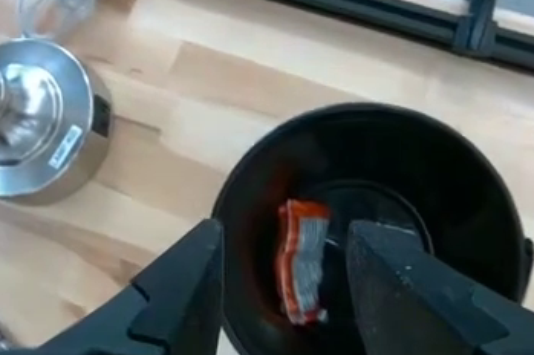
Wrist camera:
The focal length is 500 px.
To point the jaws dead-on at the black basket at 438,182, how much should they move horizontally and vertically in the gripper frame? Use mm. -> Right: 99 millimeters / down: 58 millimeters.
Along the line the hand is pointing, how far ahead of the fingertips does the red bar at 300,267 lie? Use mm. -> 191 millimeters.
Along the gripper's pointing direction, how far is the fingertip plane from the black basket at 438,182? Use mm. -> 177 millimeters.
